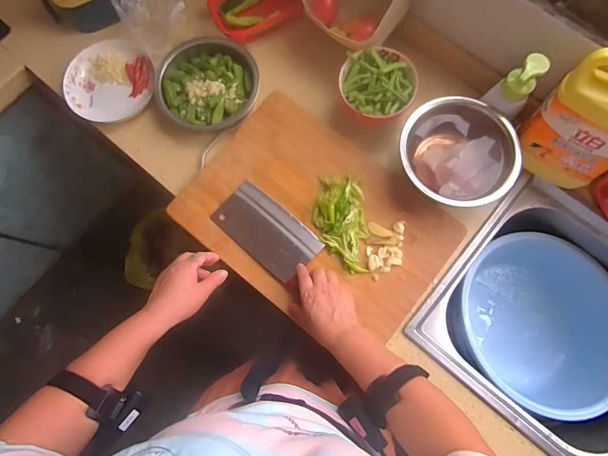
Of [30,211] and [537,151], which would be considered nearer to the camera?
[537,151]

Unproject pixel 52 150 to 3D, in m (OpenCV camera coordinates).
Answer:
(-0.717, -0.219, 1.063)

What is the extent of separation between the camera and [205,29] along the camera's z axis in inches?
31.36

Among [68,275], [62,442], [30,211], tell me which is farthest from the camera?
[68,275]

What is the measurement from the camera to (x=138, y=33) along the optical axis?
30.00 inches

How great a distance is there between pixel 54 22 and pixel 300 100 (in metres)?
0.571

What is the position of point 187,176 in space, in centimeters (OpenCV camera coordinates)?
(-22.2, -9.7, 71.2)

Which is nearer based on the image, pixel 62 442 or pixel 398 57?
pixel 62 442

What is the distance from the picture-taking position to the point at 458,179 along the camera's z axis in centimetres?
63.1

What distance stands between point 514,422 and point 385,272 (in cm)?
30.5

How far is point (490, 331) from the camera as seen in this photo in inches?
30.80

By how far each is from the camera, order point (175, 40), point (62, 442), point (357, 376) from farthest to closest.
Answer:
1. point (175, 40)
2. point (357, 376)
3. point (62, 442)

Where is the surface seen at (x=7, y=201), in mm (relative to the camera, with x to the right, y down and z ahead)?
(-832, -75, 1046)

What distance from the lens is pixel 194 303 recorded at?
0.500 meters

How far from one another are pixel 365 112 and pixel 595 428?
2.243 feet

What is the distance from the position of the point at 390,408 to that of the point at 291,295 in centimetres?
24.0

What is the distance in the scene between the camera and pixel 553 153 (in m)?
0.606

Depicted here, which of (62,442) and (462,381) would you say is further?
(462,381)

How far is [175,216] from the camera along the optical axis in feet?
2.190

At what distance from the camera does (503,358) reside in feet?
2.508

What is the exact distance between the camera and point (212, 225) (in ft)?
2.176

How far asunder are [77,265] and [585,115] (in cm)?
162.2

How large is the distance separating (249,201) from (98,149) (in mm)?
828
